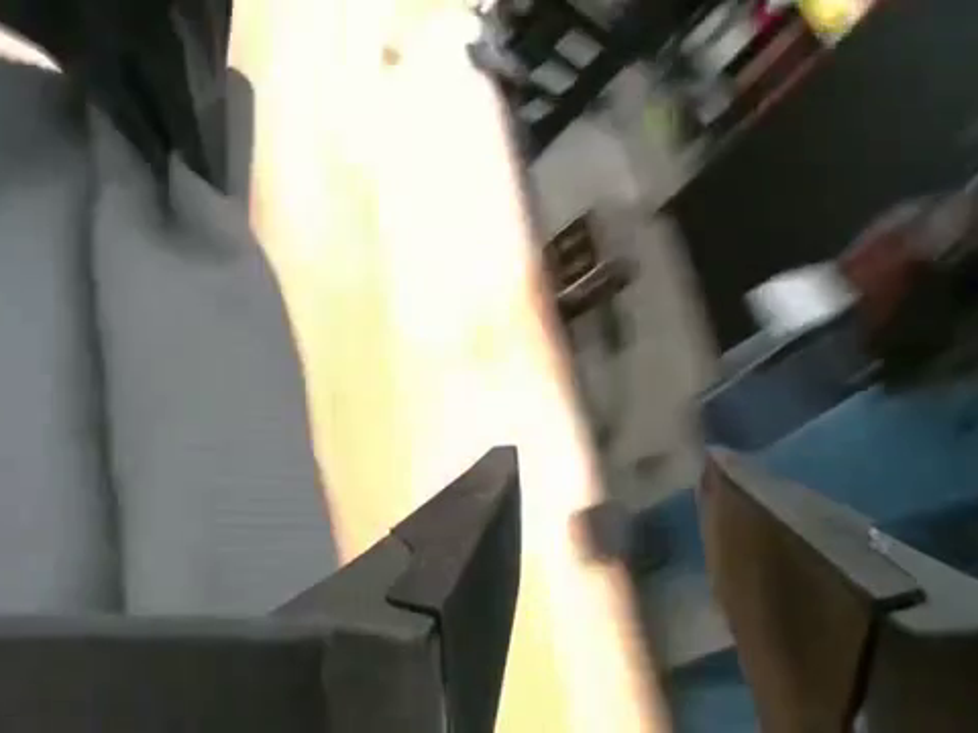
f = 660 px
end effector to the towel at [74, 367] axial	4 inches
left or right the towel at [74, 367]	left
